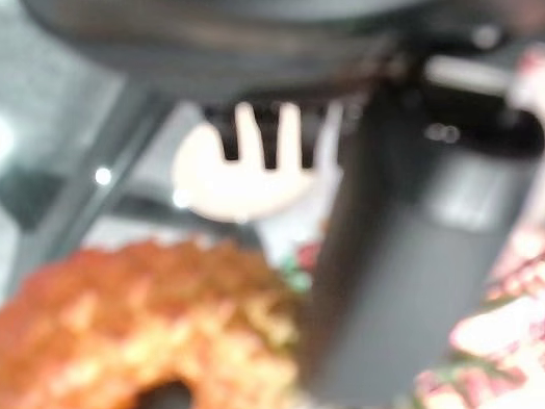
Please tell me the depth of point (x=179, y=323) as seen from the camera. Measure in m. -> 0.114
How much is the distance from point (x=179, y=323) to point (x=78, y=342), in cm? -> 3.1
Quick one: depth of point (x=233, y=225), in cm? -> 49.1
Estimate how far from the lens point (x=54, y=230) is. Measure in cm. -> 38.9
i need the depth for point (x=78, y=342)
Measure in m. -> 0.106
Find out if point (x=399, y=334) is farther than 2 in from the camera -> yes
